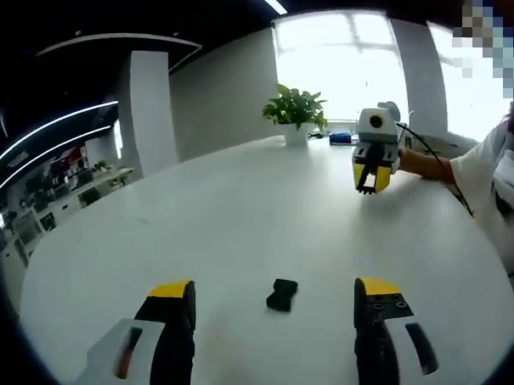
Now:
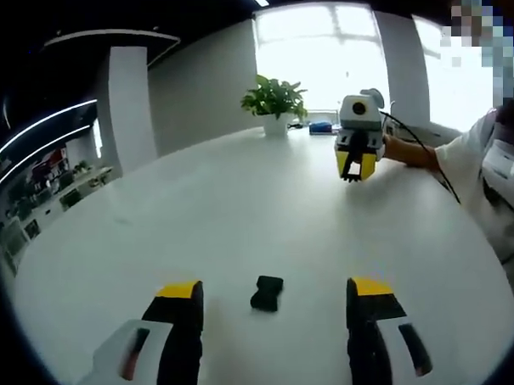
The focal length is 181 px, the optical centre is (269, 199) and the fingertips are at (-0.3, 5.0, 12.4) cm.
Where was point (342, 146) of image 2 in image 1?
[359, 158]
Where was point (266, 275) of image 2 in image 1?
[282, 279]
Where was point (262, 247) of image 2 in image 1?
[279, 252]
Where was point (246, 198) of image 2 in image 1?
[266, 205]
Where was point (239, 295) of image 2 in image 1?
[255, 296]
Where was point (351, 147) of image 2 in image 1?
[367, 159]
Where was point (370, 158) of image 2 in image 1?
[385, 171]
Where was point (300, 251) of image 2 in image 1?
[315, 258]
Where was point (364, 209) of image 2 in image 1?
[379, 221]
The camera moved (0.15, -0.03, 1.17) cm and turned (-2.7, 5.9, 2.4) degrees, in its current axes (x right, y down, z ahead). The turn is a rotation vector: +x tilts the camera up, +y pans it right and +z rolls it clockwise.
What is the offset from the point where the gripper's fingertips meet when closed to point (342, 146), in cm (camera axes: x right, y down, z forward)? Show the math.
Same point in image 1: (359, 158)
Lens distortion: too large to triangulate
Depth by eye ≈ 27.4 cm
Right of the camera ≈ 12.1 cm
Down from the camera ≈ -8.9 cm
Offset = (right, down, depth) - fingertips = (12.1, -8.9, 27.4) - (-0.3, 5.0, 12.4) = (12.4, -13.9, 15.0) cm
Between the fingers? no
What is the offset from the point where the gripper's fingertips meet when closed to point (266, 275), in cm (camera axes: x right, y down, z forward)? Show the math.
Same point in image 1: (282, 279)
Lens distortion: small
Without the rotation = (282, 279) rotated by (2.7, -5.9, -2.4) degrees = (266, 269)
Shift in y = 269 - 275 = -6 px, too small to triangulate
Depth by eye ≈ 15.3 cm
Right of the camera ≈ -0.3 cm
Down from the camera ≈ 6.9 cm
Offset = (right, down, depth) - fingertips = (-0.3, 6.9, 15.3) - (-0.3, 5.0, 12.4) = (0.0, 1.9, 2.9) cm
Between the fingers? no
